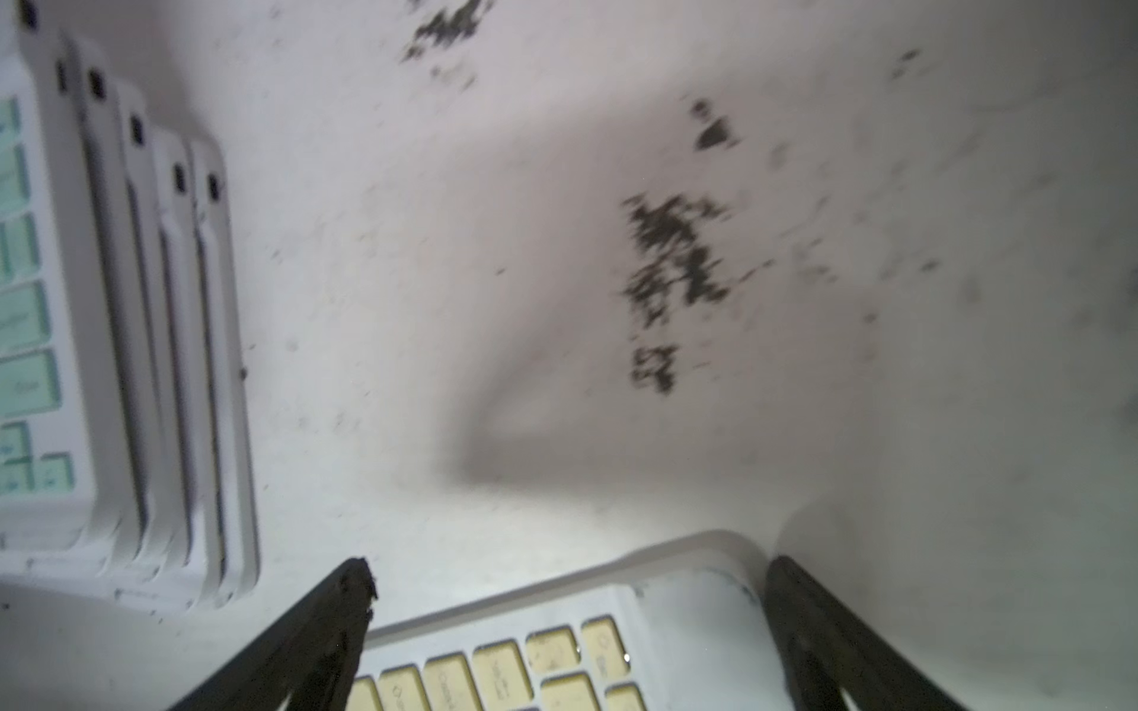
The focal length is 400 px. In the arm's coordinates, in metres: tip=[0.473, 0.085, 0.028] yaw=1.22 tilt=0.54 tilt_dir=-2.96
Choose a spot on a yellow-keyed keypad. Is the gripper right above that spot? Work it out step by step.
Yellow-keyed keypad: pixel (523, 646)
Going straight down, the gripper lands at: (582, 553)
Error right in the picture ≈ -0.018 m
Error up in the picture ≈ -0.027 m
Picture right, in the arm's axes = (cos(yaw), sin(yaw)) = (cos(1.22), sin(1.22)) = (0.344, 0.939)
Picture up, in the arm's axes = (-sin(yaw), cos(yaw)) = (-0.939, 0.344)
Move = error right * picture right + error up * picture up = -0.018 * (0.344, 0.939) + (-0.027) * (-0.939, 0.344) = (0.019, -0.026) m
Goal = tip + move = (0.473, 0.085) + (0.019, -0.026) = (0.492, 0.059) m
Distance to move = sqrt(0.019^2 + (-0.026)^2) = 0.032 m
Lined up (within 0.02 m)? 0.032 >= 0.02, so no
